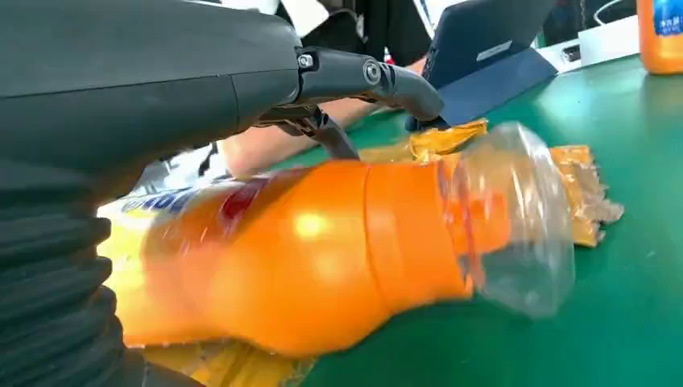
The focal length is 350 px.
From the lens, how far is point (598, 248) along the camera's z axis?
14.1 centimetres

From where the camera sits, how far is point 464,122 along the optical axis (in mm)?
405
